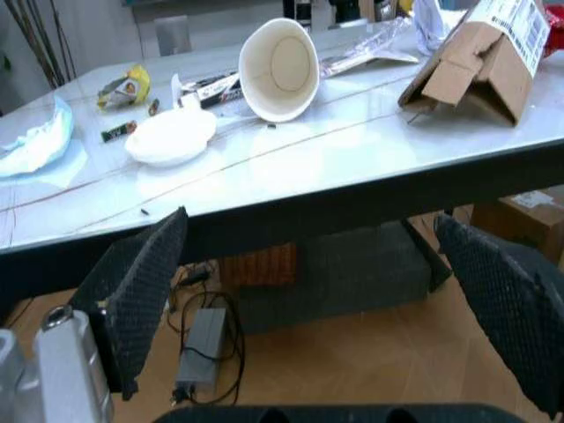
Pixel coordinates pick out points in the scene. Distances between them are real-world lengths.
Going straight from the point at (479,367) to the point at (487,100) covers 95 cm.
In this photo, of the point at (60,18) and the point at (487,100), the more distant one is the point at (60,18).
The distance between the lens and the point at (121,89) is 44 cm.
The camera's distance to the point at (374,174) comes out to 23 cm.
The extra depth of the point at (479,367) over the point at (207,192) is 70 cm.
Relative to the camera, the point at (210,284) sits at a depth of 133 cm.
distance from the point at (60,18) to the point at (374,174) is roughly 279 cm
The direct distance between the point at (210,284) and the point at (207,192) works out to 116 cm.
